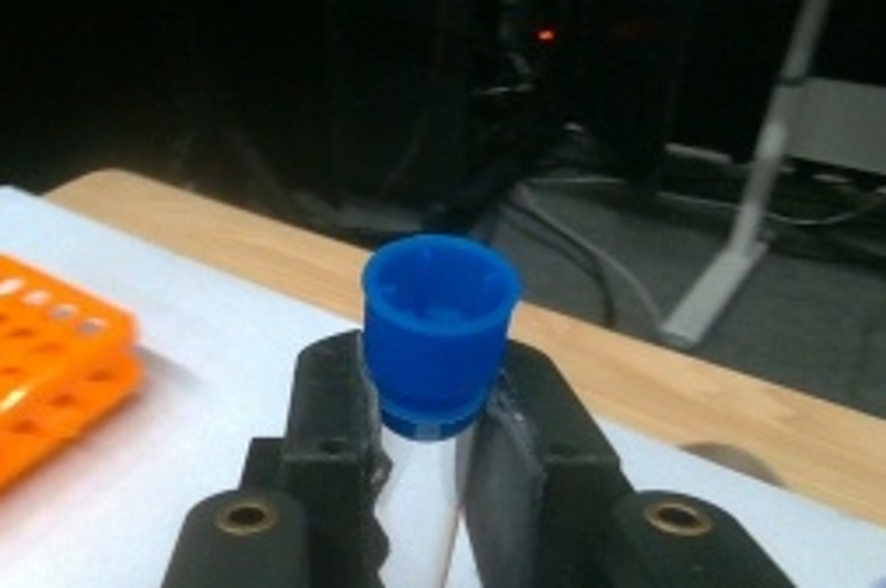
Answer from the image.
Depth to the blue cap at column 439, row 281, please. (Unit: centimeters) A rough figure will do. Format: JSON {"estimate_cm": 7}
